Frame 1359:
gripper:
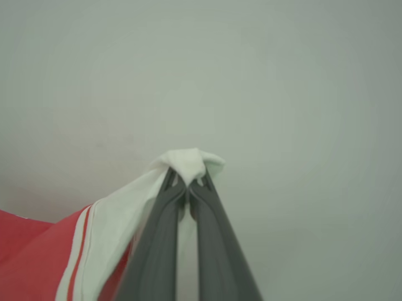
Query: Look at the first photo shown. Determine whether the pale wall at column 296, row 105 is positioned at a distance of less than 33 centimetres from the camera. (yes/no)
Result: yes
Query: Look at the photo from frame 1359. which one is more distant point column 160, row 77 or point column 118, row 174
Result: point column 118, row 174
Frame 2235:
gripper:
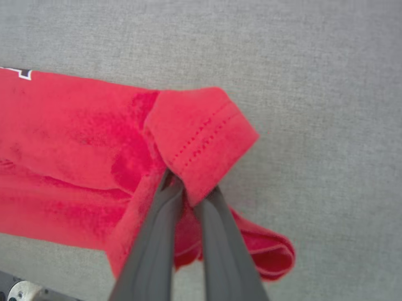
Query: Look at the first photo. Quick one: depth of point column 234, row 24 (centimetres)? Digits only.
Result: 21.5
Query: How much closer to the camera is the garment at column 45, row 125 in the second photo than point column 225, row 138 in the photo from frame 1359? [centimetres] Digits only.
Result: 8.7
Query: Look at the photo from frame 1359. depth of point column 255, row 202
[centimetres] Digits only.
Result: 26.4
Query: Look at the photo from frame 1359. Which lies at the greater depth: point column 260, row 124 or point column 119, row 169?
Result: point column 119, row 169
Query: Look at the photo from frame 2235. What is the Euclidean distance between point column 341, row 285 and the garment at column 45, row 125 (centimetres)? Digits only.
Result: 25.9
